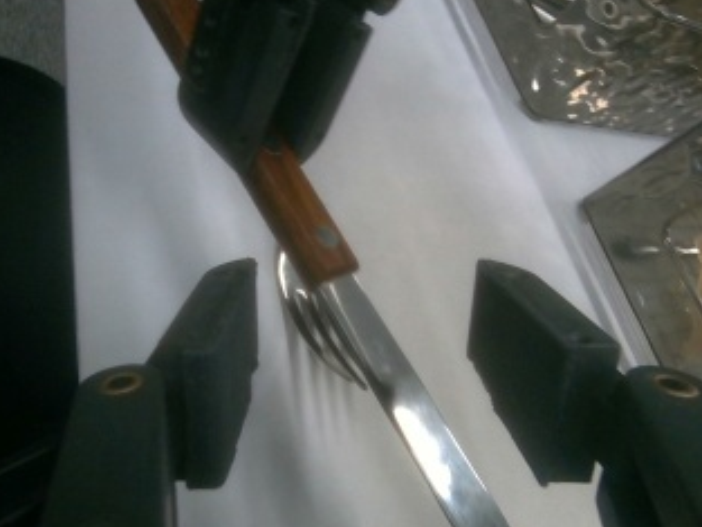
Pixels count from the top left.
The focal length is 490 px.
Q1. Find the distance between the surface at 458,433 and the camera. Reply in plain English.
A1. The depth is 7 inches.

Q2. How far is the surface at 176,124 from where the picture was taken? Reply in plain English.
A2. I'd say 7 inches.

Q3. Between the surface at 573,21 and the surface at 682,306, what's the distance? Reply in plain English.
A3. ~6 inches

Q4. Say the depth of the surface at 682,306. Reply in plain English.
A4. About 9 inches from the camera.

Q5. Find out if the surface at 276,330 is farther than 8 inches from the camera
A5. No

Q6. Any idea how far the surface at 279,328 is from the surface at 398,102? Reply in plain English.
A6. Close to 5 inches.

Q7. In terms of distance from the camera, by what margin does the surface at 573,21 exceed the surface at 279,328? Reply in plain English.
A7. 4 inches farther.

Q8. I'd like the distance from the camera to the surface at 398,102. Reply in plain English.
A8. Somewhere near 9 inches.

